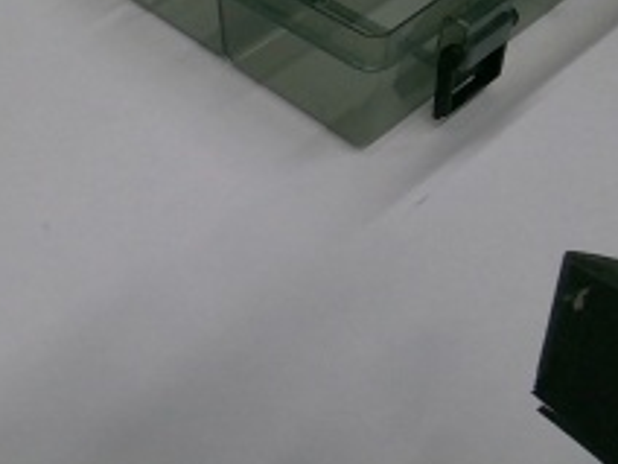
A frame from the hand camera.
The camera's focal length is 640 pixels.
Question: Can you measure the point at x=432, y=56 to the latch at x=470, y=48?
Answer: As the crow flies, the point at x=432, y=56 to the latch at x=470, y=48 is 11 millimeters.

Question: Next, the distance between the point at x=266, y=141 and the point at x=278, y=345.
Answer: A string stretched from the point at x=266, y=141 to the point at x=278, y=345 would measure 73 millimeters.

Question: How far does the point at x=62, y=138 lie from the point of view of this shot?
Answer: As far as I can tell, the point at x=62, y=138 is 207 millimeters from the camera.

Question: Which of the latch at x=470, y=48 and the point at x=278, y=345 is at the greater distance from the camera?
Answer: Between the latch at x=470, y=48 and the point at x=278, y=345, the greater distance from the camera belongs to the latch at x=470, y=48.

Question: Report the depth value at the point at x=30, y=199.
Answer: From where the picture was taken, the point at x=30, y=199 is about 190 millimeters away.

